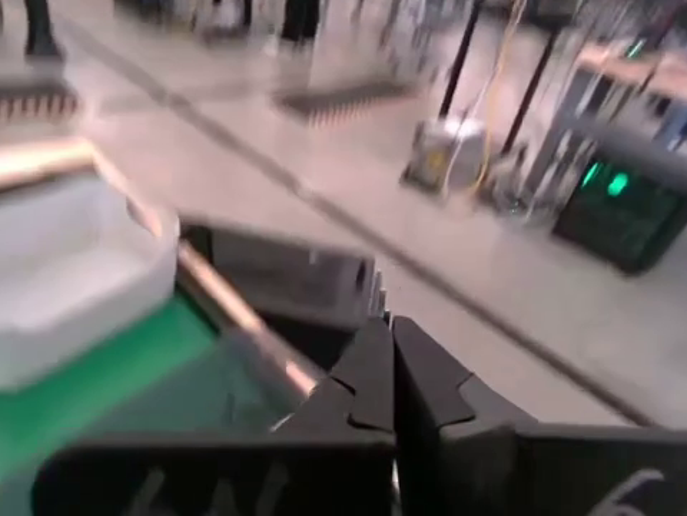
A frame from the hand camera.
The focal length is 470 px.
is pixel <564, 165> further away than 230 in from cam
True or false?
false
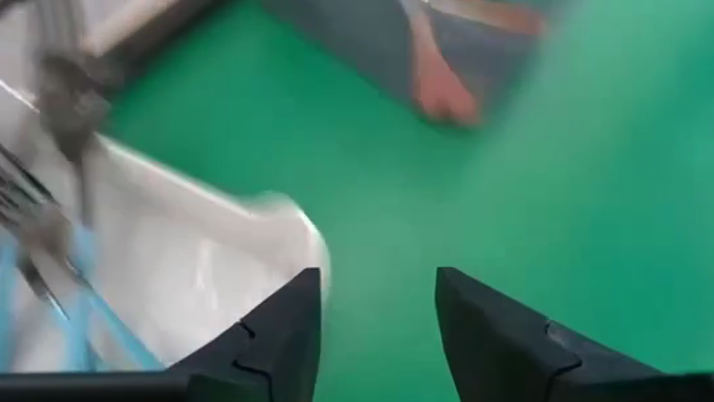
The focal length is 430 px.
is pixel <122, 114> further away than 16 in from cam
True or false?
false
